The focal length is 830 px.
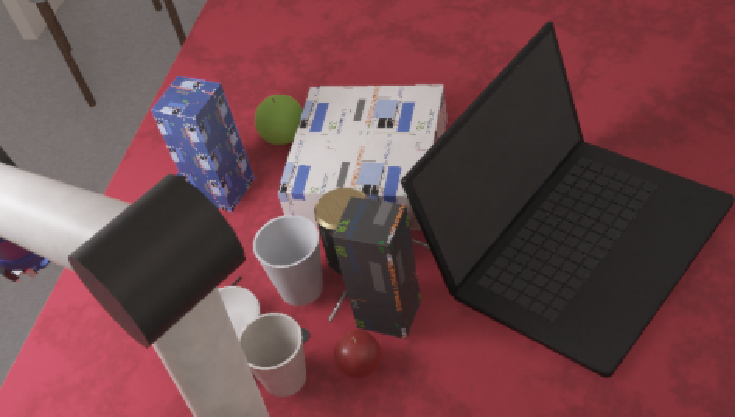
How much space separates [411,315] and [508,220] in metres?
0.196

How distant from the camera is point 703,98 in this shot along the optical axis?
4.263 ft

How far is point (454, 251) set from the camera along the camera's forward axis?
1.094m

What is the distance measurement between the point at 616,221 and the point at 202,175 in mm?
583

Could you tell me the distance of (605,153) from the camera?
4.069 ft

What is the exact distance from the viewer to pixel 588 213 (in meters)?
1.171

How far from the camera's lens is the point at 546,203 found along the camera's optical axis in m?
1.194

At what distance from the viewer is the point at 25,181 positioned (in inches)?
24.31

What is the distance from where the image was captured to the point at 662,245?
1123mm

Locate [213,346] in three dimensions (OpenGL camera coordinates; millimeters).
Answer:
(-106, -95, -564)

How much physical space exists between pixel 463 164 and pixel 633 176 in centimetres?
27.5

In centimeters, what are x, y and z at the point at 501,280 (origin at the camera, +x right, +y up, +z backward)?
(17.2, -9.6, -111.7)

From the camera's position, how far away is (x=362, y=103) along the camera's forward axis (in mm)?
1294

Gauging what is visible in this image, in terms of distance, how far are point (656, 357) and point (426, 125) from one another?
446mm

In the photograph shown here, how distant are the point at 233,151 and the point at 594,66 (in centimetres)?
58.2

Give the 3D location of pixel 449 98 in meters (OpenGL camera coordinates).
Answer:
(0.129, 0.174, -1.381)

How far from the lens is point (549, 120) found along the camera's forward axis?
3.900ft
